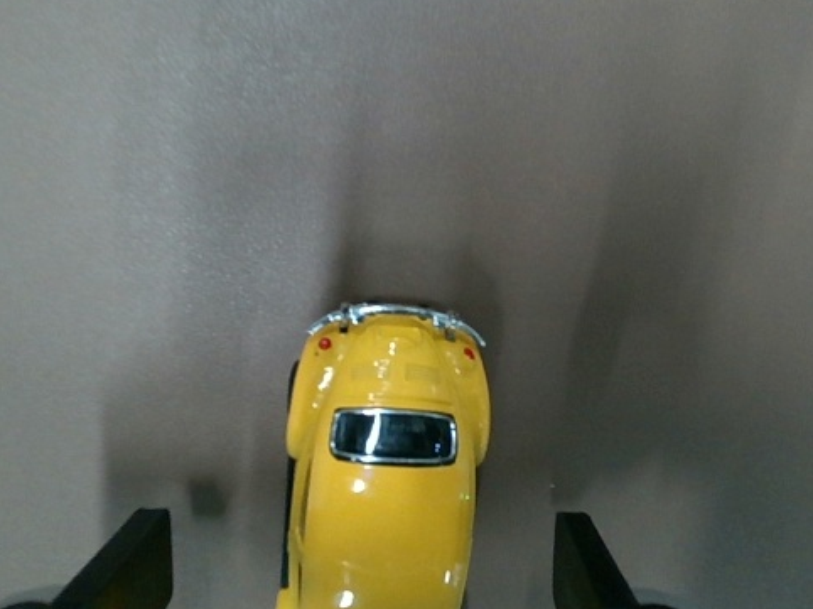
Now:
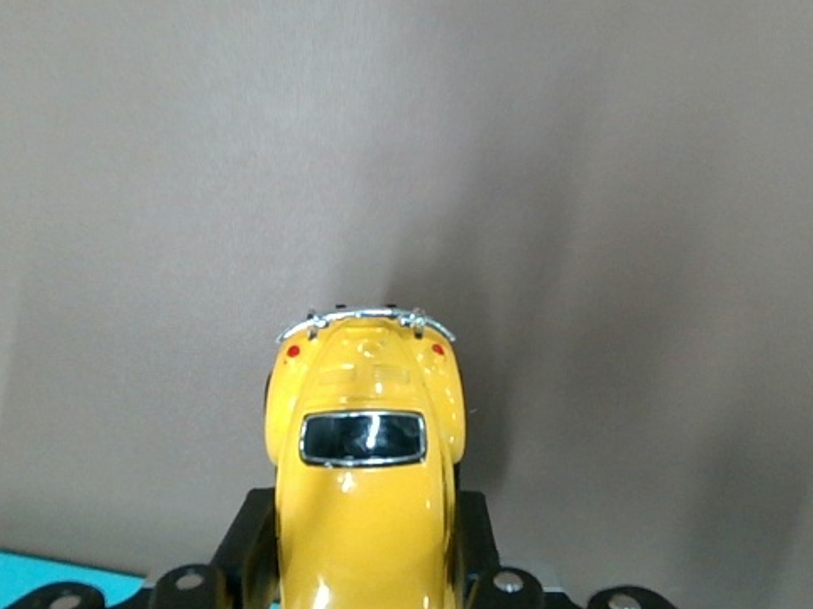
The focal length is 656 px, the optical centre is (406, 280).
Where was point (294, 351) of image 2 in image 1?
moved
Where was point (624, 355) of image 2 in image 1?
[657, 292]
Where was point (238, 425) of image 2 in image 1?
[44, 483]
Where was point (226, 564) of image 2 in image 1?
on the gripper
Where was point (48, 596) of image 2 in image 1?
on the gripper
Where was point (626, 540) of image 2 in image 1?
[683, 575]
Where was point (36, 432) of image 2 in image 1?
out of view
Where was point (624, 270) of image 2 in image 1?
[646, 154]
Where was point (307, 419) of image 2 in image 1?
moved
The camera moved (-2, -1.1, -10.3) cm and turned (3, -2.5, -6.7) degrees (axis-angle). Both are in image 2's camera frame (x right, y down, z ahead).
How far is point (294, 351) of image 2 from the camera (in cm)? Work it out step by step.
In image 1: it moved, so can't triangulate
Estimated depth ≈ 15.8 cm
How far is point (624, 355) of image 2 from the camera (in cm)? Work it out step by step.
In image 1: (657, 292)
Lens distortion: small
Corrected for the turn = (657, 292) rotated by (-3, 2.5, 6.7) degrees = (686, 358)
Disparity in x = 686 - 624 = 62 px
Pixels from centre = 686 - 406 = 280 px
Depth = (focal length * move right - pixels from centre * move ahead) / disparity = (656 * (-2) - 280 * (-10.3)) / 62 = (-1312 - (-2884)) / 62 = 1572 / 62 = 25.4 cm
